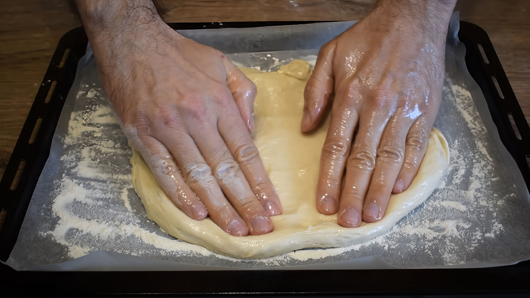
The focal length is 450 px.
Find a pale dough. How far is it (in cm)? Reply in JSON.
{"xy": [287, 179], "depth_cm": 37.4}
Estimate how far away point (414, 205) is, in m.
0.359
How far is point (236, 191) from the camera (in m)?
0.348
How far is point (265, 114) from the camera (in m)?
0.414
